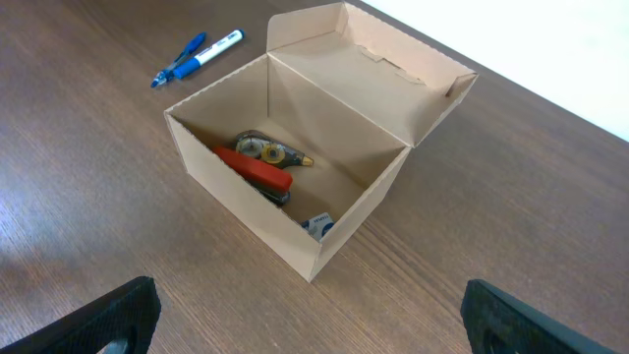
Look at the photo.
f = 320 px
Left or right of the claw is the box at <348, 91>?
Right

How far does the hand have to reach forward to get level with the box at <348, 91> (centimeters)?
27.5 centimeters

